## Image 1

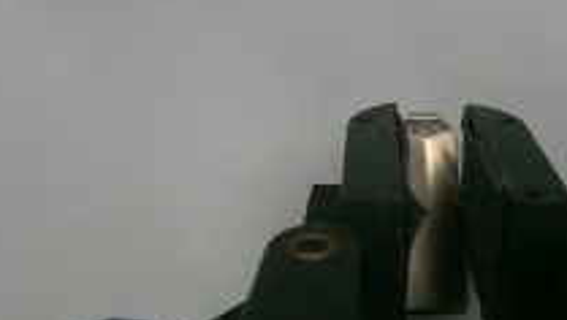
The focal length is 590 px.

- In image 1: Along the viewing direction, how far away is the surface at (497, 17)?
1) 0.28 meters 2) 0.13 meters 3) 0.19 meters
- 2
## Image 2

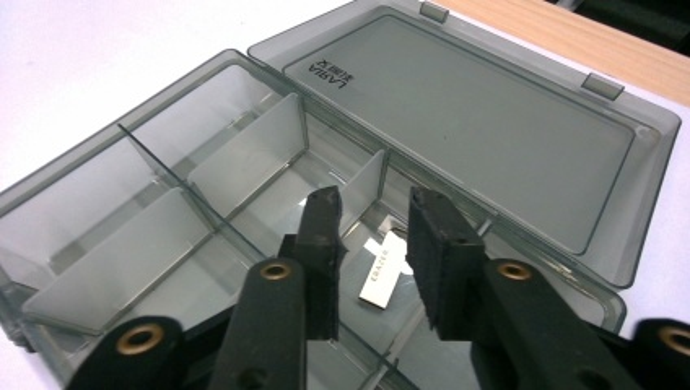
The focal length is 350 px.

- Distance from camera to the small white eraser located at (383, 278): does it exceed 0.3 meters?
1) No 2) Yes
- 1
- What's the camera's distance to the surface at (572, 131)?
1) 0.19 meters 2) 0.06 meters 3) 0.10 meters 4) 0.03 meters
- 1
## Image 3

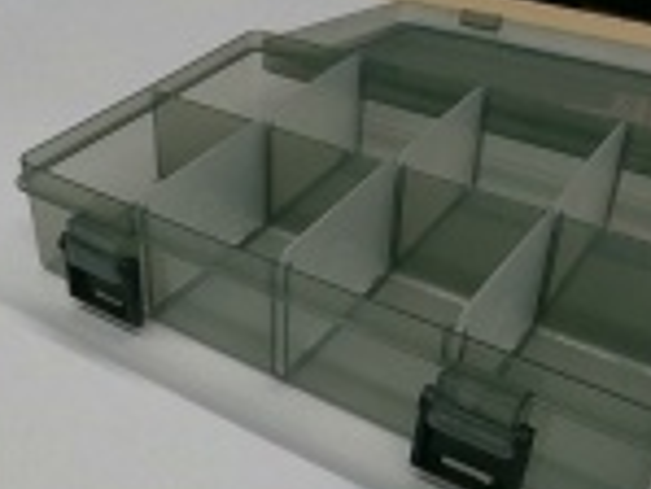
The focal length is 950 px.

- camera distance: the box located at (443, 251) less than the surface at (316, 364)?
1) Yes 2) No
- 2
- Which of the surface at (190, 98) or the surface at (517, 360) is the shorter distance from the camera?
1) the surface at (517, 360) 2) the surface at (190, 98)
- 1
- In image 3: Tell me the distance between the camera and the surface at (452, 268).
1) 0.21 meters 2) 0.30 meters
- 2
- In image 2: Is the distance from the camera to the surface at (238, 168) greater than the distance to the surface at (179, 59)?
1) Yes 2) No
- 2
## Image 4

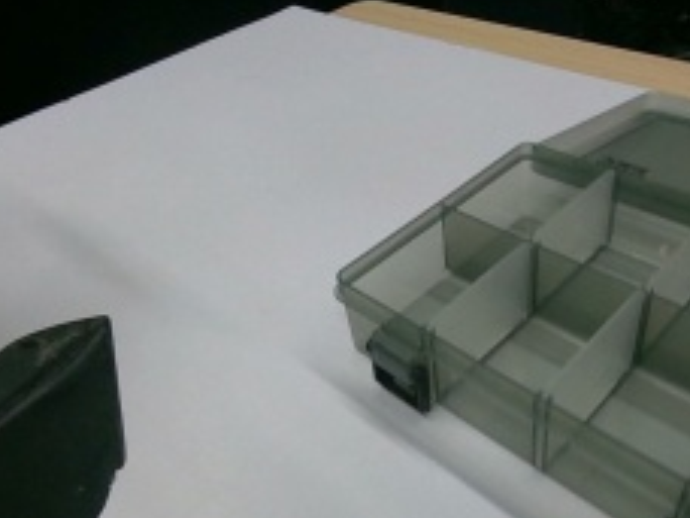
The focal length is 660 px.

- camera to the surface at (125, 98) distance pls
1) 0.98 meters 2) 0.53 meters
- 2
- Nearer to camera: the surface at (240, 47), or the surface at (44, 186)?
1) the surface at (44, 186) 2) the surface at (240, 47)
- 1
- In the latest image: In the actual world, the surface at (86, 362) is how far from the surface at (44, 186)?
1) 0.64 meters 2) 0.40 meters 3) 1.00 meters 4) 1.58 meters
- 2
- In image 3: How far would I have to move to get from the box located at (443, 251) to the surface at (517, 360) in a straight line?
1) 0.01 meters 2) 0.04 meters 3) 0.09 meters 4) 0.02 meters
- 3
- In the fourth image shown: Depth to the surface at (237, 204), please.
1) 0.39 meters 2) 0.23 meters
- 1
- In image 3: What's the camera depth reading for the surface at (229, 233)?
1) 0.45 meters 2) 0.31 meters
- 2
